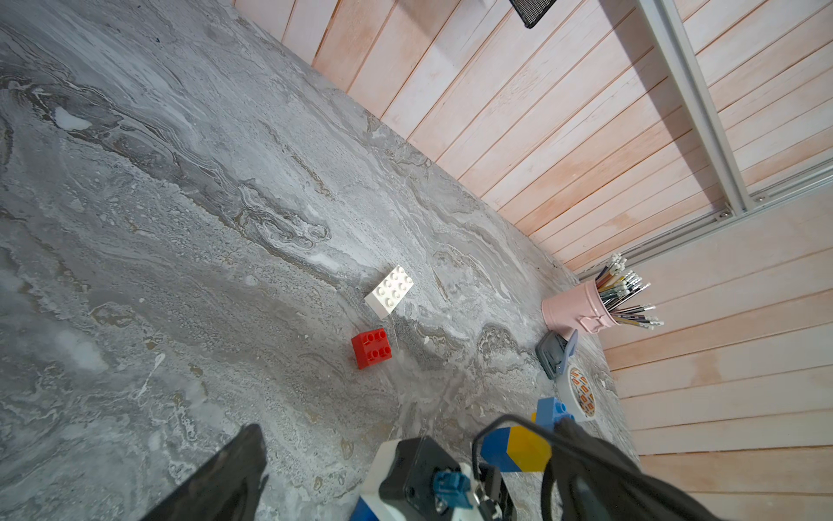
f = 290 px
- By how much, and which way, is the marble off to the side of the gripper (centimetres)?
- 18.7 cm left
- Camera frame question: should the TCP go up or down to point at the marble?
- up
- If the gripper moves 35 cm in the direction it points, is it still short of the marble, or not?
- no
